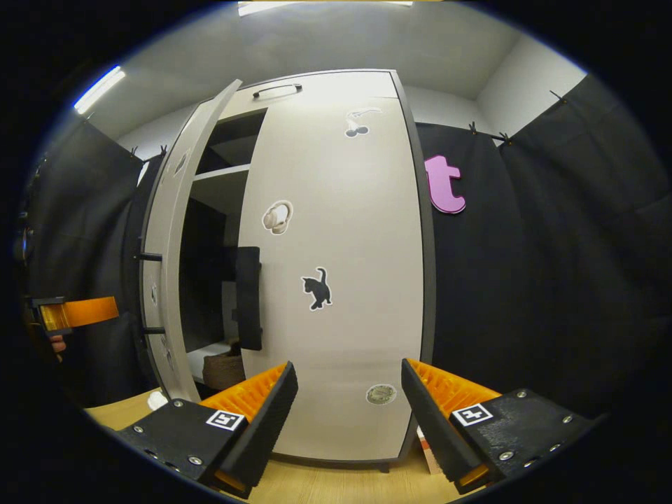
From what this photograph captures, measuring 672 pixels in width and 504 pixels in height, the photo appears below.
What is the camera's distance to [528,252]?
0.607m

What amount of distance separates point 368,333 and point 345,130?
0.345 meters

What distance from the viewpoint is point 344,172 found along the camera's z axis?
0.298m

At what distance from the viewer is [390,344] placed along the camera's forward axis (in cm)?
25.7

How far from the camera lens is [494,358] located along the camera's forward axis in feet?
1.919

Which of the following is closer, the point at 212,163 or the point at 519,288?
the point at 212,163

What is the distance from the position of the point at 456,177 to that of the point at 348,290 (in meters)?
0.769

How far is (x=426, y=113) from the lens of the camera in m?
1.255

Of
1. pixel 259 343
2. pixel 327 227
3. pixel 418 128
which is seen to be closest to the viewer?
pixel 259 343

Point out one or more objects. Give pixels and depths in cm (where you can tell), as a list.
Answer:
- cabinet [308,87]
- shoe [224,370]: 26.8 cm

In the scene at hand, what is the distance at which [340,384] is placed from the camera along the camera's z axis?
25.4 centimetres

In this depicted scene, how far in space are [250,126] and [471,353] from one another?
1.039 meters

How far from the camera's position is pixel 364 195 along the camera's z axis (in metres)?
0.289

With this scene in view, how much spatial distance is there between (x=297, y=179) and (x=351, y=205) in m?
0.091

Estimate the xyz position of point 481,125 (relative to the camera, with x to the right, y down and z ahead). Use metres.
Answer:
(1.117, -1.134, 1.176)

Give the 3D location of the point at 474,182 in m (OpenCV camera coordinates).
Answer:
(0.552, -0.323, 0.730)

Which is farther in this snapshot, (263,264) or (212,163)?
(212,163)

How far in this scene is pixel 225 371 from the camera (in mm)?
269
